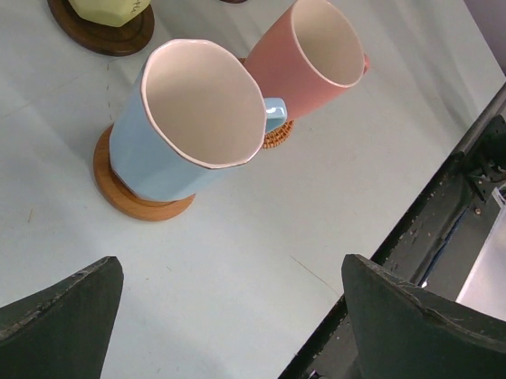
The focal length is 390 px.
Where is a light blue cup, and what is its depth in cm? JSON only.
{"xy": [198, 117], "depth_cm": 26.6}
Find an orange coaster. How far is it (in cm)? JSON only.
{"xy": [145, 210], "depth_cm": 30.8}
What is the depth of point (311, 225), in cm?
40.8
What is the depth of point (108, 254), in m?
0.293
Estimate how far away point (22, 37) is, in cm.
29.6
